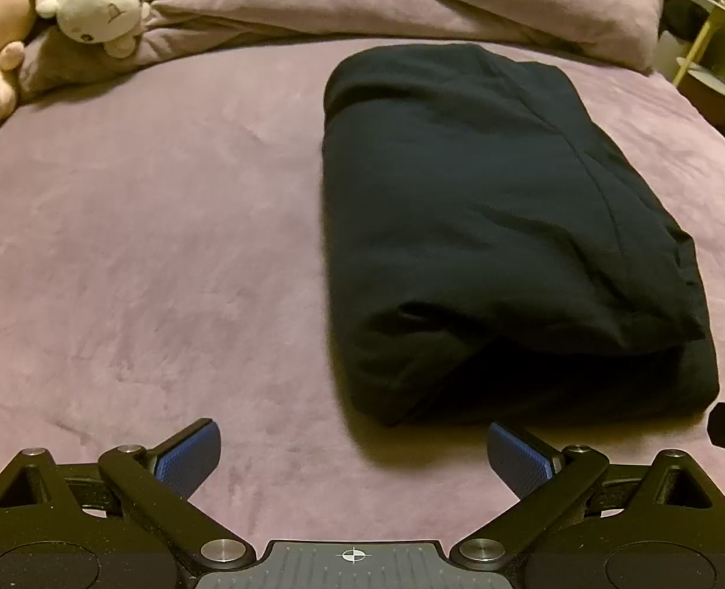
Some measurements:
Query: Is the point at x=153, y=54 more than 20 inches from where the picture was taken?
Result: yes
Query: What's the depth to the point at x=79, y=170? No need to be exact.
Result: 17 inches
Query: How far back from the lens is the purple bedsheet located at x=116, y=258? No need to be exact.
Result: 13 inches
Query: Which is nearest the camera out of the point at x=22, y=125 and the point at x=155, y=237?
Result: the point at x=155, y=237
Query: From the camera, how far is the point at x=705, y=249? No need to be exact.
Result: 14 inches
